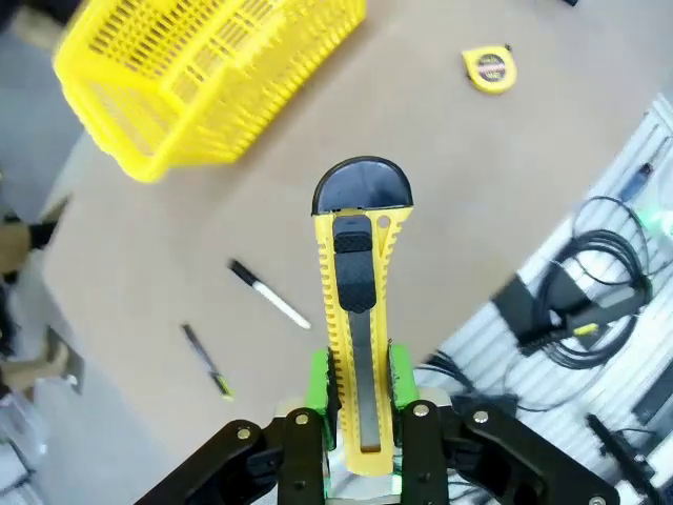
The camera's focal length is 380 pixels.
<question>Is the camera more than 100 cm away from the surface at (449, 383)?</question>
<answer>no</answer>
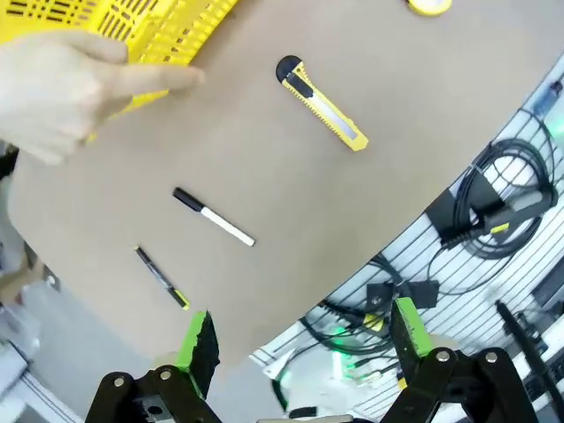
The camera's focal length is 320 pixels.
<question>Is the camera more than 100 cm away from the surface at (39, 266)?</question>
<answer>yes</answer>
